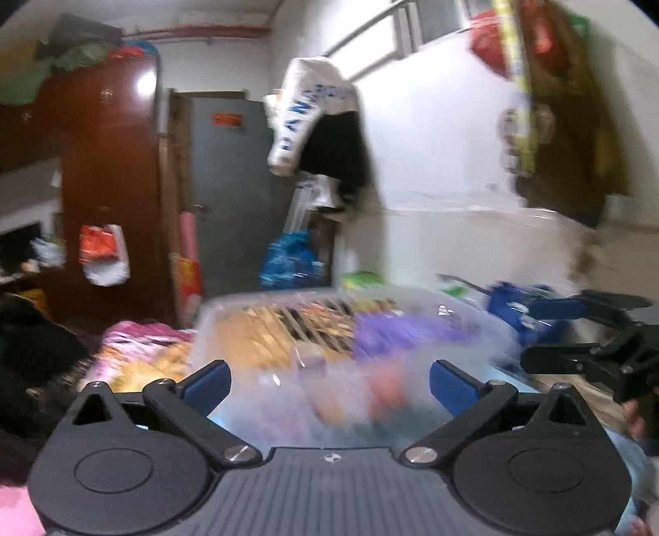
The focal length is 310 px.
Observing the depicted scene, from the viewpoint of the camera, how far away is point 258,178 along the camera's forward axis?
249.3cm

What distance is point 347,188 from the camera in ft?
4.53

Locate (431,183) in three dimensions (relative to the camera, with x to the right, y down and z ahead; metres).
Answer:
(0.375, -0.406, 1.042)

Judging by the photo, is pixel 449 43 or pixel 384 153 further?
pixel 384 153

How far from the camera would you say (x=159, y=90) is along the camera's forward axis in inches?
74.15

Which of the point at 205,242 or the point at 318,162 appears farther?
the point at 205,242

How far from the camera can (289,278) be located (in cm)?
153.9

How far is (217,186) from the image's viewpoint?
2.33 m

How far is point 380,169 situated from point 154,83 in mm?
1854

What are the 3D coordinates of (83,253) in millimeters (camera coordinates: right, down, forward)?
(-1747, -285, 1648)

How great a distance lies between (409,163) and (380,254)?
17.37 inches

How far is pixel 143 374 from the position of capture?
781mm

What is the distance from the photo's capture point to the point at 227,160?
230.7 cm

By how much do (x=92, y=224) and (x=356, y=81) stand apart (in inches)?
77.36

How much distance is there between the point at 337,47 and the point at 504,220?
43.46 inches

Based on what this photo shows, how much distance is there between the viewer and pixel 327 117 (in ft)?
3.99

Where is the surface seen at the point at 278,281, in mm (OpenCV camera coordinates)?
(-258, -59, 1533)

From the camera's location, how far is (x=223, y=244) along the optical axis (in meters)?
2.48

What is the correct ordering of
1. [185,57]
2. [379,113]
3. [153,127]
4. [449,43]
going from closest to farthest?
[449,43]
[379,113]
[153,127]
[185,57]

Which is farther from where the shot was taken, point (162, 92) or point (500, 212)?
point (162, 92)

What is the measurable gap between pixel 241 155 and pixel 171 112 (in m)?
0.81

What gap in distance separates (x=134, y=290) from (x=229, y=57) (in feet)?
7.57

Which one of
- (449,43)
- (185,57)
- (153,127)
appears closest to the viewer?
(449,43)
